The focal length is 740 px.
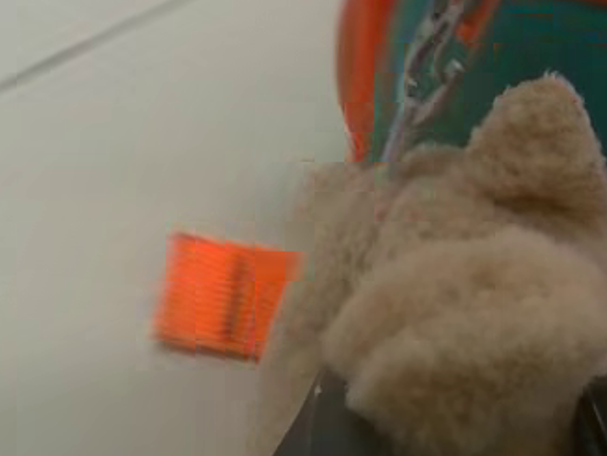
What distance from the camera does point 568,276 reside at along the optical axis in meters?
0.072

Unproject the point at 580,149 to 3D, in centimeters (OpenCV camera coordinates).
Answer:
(3.1, -0.9, 8.2)

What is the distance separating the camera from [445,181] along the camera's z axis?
0.086 m

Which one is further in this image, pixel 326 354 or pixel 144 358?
pixel 144 358

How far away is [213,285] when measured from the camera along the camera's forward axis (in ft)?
0.564

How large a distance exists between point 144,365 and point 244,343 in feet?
0.071

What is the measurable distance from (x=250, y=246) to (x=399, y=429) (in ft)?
0.386

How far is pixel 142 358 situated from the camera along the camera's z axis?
6.13 inches

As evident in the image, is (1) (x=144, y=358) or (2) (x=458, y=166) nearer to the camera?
(2) (x=458, y=166)

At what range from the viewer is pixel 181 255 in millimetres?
178

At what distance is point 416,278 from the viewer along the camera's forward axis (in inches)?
2.84

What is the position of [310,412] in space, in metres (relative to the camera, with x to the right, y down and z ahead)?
(0.001, 0.018, 0.069)

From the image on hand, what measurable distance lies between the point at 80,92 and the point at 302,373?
16.9 cm

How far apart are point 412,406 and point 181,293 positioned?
111mm

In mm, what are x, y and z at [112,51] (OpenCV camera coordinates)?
(-60, -55, 247)

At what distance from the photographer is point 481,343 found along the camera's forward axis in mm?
66

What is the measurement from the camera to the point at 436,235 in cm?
7.9

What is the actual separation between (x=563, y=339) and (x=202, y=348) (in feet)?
0.341

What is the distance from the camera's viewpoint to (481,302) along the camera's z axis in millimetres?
69

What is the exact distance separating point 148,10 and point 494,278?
0.736 ft

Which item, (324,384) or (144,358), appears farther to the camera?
(144,358)
